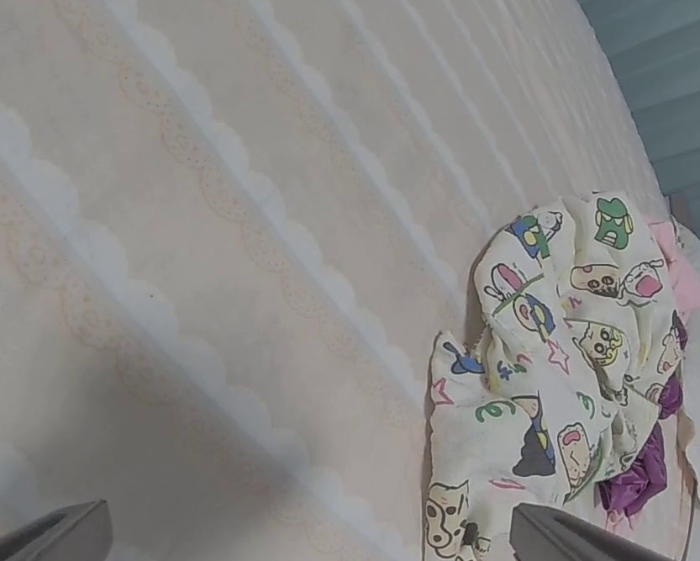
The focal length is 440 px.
| the surface at (140, 290) depth from viewpoint | 15.0 cm |
| range the surface at (483, 420) to the surface at (699, 408) | 86.1 cm |
| camera range gap the surface at (699, 408) over the surface at (68, 367) | 62.5 cm |
| camera depth of the surface at (483, 420) | 22.4 cm |
| the surface at (594, 1) ↔ the surface at (68, 367) distance | 162.0 cm |
| farther object (the surface at (114, 428) | the surface at (435, 214)) | the surface at (435, 214) |
| measured depth of the surface at (594, 1) | 115.1 cm |
